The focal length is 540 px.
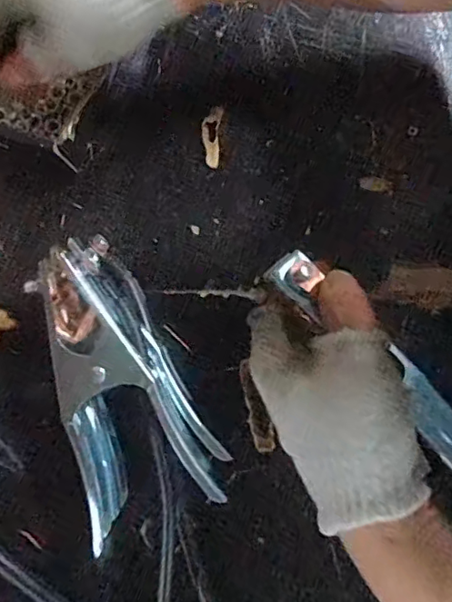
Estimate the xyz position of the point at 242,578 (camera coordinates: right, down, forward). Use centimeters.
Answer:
(0.8, 16.2, 36.8)

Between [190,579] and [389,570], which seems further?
[190,579]

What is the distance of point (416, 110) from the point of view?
0.387 m

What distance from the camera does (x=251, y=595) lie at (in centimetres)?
37.0

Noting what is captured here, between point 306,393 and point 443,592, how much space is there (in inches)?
4.02

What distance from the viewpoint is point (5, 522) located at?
1.185 ft

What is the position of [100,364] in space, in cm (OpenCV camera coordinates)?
(-7.3, 3.3, 31.9)

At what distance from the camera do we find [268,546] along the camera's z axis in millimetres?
374

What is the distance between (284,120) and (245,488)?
251 mm

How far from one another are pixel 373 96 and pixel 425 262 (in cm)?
12.7

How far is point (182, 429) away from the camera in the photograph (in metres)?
0.333

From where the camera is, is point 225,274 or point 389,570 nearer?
point 389,570

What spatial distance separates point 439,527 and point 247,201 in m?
0.215

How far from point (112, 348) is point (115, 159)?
13.7cm

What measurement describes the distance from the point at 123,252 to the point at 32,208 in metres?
0.073

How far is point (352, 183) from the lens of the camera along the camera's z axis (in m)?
0.383

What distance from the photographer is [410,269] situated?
0.382 meters

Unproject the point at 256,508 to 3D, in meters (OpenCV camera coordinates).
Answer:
(0.018, 0.126, 0.376)

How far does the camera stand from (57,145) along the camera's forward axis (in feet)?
1.008

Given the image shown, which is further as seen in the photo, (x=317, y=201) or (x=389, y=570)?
(x=317, y=201)

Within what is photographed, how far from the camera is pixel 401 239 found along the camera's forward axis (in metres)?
0.384
